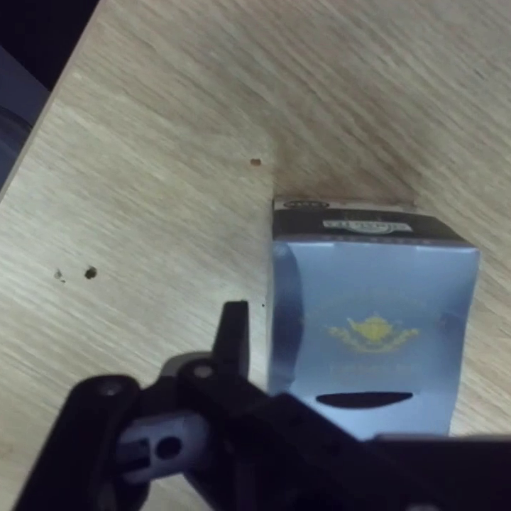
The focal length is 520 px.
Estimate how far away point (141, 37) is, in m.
0.208
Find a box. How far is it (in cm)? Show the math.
Pixel: (371, 297)
Edges: (272, 315), (466, 327)
Apparent size = sqrt((466 - 272)**2 + (327 - 315)**2) = 194 px
Actual size ~ 5.8 cm
Distance from the camera = focal length * actual size / apparent size = 520 * 5.8 / 194 = 15.5 cm
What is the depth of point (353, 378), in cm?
15.6
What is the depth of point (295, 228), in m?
0.159
